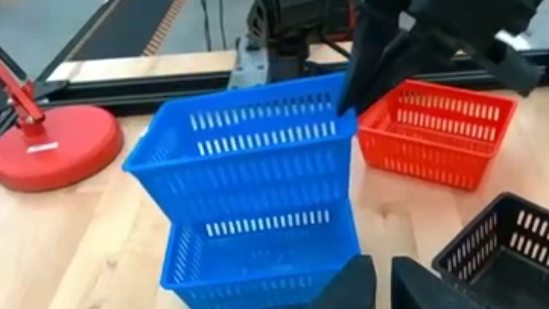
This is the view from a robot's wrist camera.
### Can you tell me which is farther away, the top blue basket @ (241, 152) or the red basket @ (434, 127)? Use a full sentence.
Ranking the top blue basket @ (241, 152) and the red basket @ (434, 127) by depth, the farther comes out as the red basket.

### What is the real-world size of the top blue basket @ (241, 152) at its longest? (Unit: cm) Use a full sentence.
The physical length of the top blue basket @ (241, 152) comes to roughly 14.5 centimetres.

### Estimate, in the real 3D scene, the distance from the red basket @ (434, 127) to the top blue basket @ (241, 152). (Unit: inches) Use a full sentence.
The 3D distance between the red basket @ (434, 127) and the top blue basket @ (241, 152) comes to 12.5 inches.

